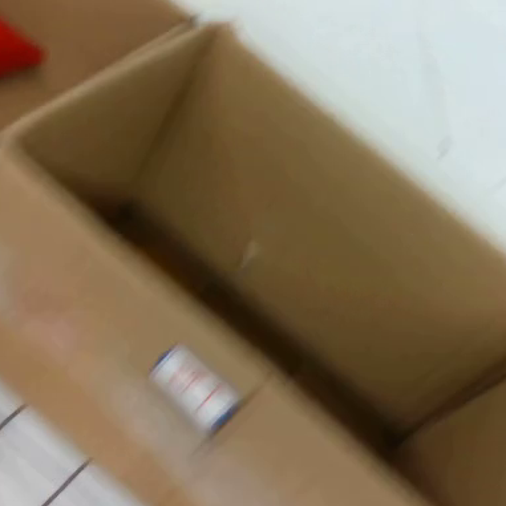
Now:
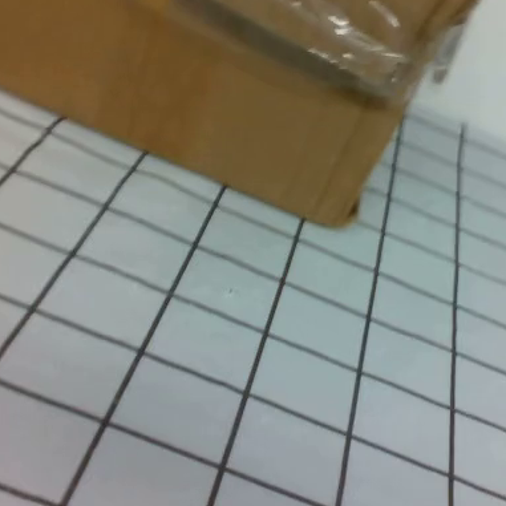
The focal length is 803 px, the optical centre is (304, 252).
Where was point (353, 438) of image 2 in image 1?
out of view
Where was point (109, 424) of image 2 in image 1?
out of view
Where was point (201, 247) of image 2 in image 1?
out of view
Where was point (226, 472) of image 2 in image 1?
out of view
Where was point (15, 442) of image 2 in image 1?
out of view
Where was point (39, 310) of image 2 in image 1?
out of view
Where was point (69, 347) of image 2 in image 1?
out of view
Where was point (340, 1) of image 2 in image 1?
out of view
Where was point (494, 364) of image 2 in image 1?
out of view
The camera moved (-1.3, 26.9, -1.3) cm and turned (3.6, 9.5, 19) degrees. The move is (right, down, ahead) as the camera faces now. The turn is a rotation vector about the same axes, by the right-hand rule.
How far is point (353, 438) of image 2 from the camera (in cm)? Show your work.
Same point in image 1: out of view, so can't triangulate
Depth by eye ~ 35.0 cm
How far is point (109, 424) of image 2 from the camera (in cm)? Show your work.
Same point in image 1: out of view, so can't triangulate
Depth by eye ~ 31.1 cm
